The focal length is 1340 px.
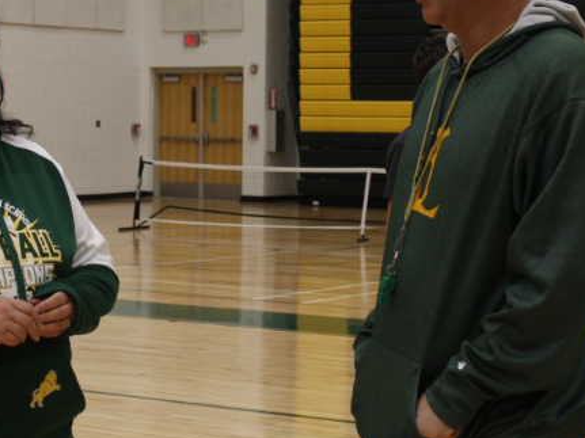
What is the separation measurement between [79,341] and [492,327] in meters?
6.90

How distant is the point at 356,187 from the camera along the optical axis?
22.5m

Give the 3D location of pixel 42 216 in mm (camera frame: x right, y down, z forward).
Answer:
(-512, -4, 2717)

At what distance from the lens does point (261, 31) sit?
23087mm

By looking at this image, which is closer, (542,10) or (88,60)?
(542,10)

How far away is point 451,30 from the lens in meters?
2.59

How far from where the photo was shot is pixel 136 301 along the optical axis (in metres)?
11.0

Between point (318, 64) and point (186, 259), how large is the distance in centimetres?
875

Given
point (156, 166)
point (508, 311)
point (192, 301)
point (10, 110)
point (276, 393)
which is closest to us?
point (508, 311)

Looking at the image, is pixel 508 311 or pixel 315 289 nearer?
pixel 508 311

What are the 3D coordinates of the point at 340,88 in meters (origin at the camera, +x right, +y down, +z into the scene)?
(0.79, -2.17, 22.35)

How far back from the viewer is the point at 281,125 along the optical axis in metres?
23.5

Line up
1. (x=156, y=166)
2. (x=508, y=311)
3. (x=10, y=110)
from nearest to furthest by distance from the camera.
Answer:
(x=508, y=311), (x=10, y=110), (x=156, y=166)

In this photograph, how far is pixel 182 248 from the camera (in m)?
15.6

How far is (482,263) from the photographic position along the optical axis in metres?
2.36

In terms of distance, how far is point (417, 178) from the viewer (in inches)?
100

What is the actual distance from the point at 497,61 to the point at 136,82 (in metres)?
22.2

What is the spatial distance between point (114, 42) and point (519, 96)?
21963 millimetres

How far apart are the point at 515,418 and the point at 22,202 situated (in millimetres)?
1053

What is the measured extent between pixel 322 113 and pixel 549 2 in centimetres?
2001

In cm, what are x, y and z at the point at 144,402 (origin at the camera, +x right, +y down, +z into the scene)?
(-78, 97, 707)

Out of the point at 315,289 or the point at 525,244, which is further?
the point at 315,289

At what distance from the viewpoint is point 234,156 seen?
23918 millimetres
